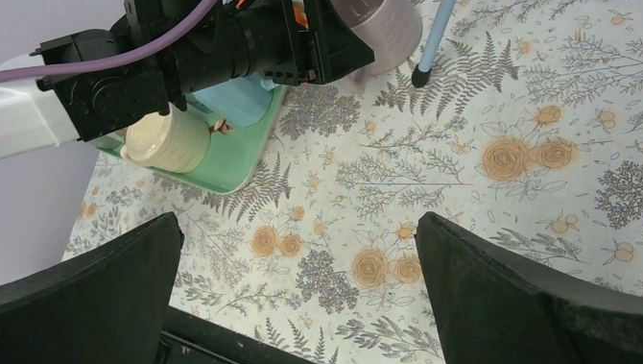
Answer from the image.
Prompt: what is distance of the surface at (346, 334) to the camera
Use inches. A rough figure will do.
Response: The camera is 17 in from the surface at (346, 334).

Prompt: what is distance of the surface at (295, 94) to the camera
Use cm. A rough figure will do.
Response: About 57 cm from the camera.

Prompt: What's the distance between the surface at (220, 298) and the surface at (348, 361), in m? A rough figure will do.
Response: I'd say 0.19 m.

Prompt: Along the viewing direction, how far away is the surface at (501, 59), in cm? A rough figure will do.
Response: Estimated at 44 cm.

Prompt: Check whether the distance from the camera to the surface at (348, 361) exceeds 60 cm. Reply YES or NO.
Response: NO

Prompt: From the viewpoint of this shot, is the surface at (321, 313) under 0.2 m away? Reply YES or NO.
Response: NO

